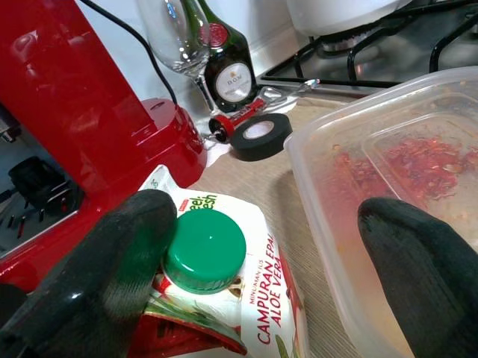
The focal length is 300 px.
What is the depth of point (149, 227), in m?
0.080
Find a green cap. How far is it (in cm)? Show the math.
Location: (203, 249)
Endpoints: (193, 292), (220, 212)
Apparent size = sqrt((220 - 193)**2 + (292 - 212)**2) = 84 px
Actual size ~ 3.0 cm
Distance from the camera = focal length * actual size / apparent size = 300 * 3.0 / 84 = 10.7 cm
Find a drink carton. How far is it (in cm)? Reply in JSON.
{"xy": [261, 299], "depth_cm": 11.0}
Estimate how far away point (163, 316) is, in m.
0.087
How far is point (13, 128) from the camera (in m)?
0.314
